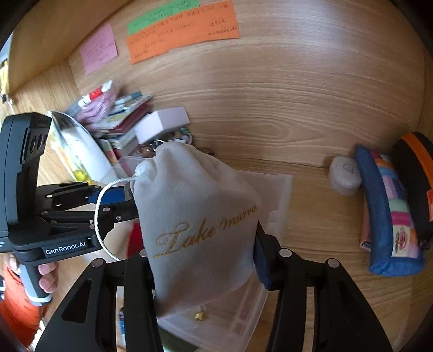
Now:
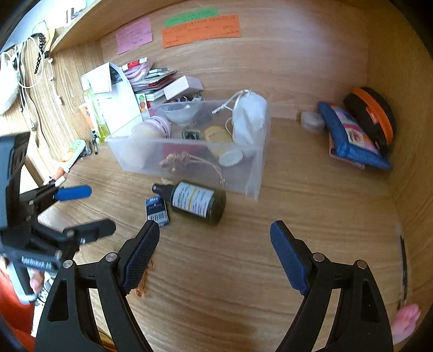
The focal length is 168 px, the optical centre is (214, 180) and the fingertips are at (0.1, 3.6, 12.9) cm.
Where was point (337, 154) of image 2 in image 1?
[371, 269]
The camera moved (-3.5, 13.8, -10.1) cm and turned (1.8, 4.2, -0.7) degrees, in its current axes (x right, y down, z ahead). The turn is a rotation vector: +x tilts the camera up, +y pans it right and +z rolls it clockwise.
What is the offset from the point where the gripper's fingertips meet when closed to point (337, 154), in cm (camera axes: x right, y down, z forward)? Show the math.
Match in image 1: (371, 269)
Lens distortion: too large to triangulate
Estimated depth: about 20.5 cm
Right of the camera: about 19.1 cm
Down from the camera: about -4.0 cm
Offset = (right, down, depth) - fingertips = (19.1, -4.0, 20.5) - (0.1, 3.6, 12.9) = (19.0, -7.6, 7.6) cm
Between the fingers? no
